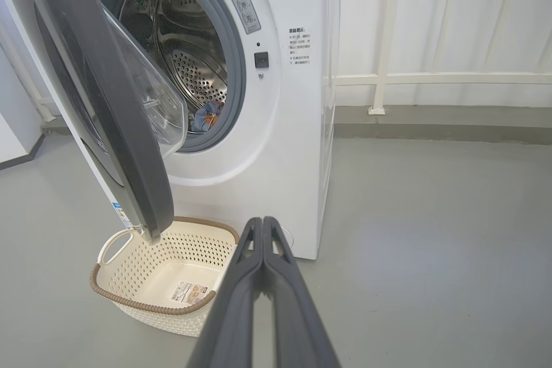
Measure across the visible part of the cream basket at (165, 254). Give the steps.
Physical size ≈ 22.5 cm
Edges: (138, 319), (181, 217)
Size in pixels = √((181 − 138)² + (319 − 217)²) = 111 px
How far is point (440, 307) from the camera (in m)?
0.475
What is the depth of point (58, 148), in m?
1.530
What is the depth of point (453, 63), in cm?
97.5
